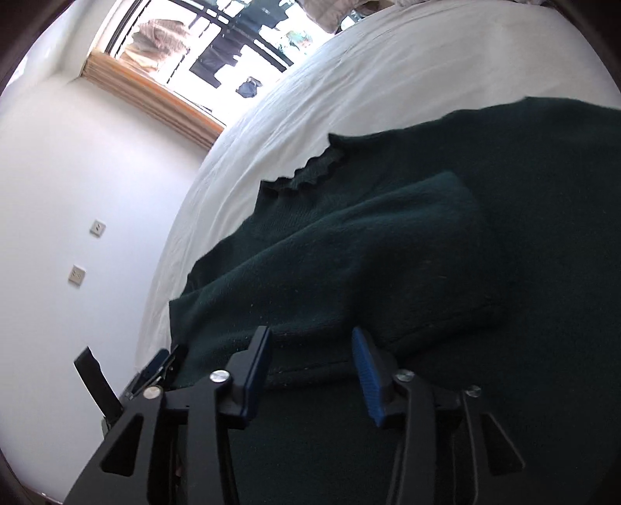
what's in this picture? A dark green garment with a folded-over sleeve lies on a white sheet in front of open black gripper fingers, with a pale wall and a window behind.
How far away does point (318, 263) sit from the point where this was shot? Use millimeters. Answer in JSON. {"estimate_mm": 144}
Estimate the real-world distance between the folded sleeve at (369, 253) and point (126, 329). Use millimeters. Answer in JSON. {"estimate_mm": 1471}
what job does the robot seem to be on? Folding a garment
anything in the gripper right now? Nothing gripped, jaws look open
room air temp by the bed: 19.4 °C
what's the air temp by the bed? The air temperature by the bed is 19.4 °C.
